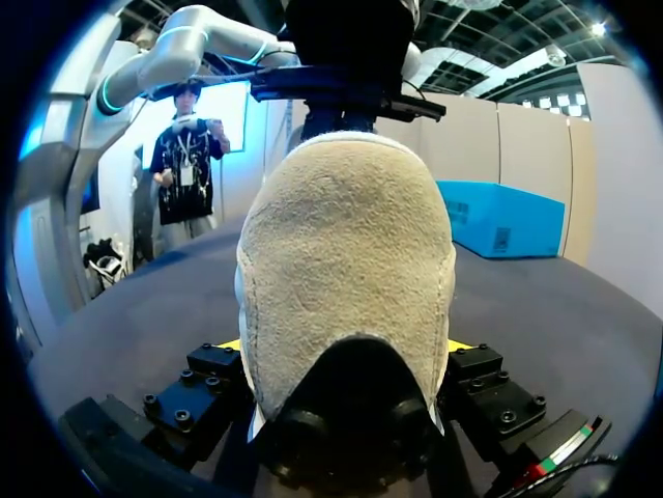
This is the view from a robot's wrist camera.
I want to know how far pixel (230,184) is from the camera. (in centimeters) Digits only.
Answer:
158.8
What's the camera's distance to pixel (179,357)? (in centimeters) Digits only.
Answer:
11.6
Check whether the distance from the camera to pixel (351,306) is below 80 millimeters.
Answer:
Yes
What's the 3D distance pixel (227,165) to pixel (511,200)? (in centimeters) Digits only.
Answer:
188.8
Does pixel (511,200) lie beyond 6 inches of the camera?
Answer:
Yes
